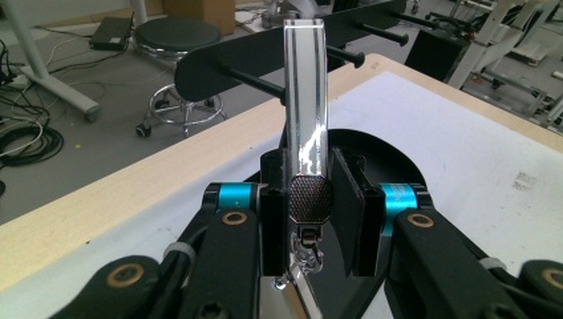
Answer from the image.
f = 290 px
Query: Of the two, the spot at 94,61 and the spot at 179,109, which is closest to the camera?
a: the spot at 179,109
b: the spot at 94,61
Result: a: the spot at 179,109
Query: Is the distance from the camera to the spot at 144,63 smaller than the distance from the camera to the spot at 409,269?
a: No
b: Yes
Result: a: No
Query: If I'm looking through this camera, how far away is the spot at 98,266?
a: 1.2 ft
b: 0.8 ft
Result: b: 0.8 ft
Query: What's the range from the camera to the spot at 150,137?
a: 7.4 ft
b: 4.4 ft
c: 21.6 ft
d: 12.7 ft
Result: b: 4.4 ft
Query: Depth reading at the spot at 440,64?
a: 2.5 ft
b: 6.5 ft
c: 4.0 ft
Result: b: 6.5 ft
Query: I need the actual distance from the spot at 150,137 to the spot at 179,109, not the on-screen one.
a: 2.9 ft
b: 0.3 ft
c: 0.7 ft
d: 1.4 ft
Result: c: 0.7 ft
Query: Find the real distance, not the image one, between the spot at 409,269 and the spot at 144,63.
a: 6.7 ft
b: 14.6 ft
Result: a: 6.7 ft
Query: Estimate, in the real 3D scene, the distance from the spot at 440,64 to the spot at 98,266.
a: 3.6 ft
b: 31.9 ft
c: 7.4 ft
d: 15.4 ft
Result: c: 7.4 ft
